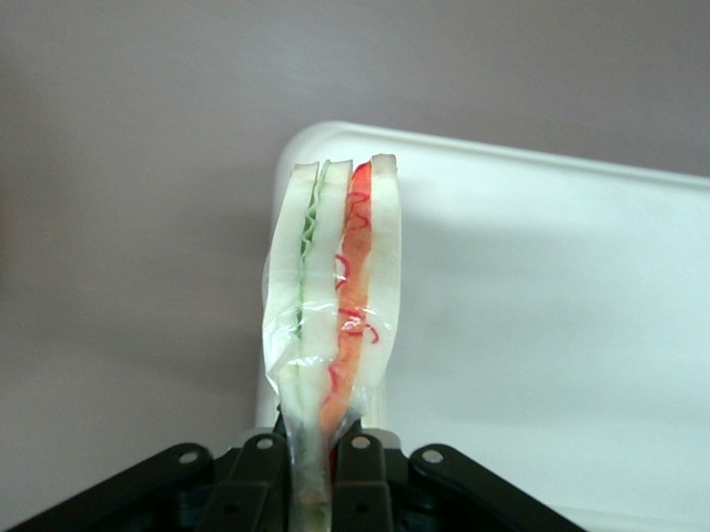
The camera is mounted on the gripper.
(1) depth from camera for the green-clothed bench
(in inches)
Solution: not found
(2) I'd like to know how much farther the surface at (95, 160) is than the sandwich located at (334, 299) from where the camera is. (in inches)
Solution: 5.2
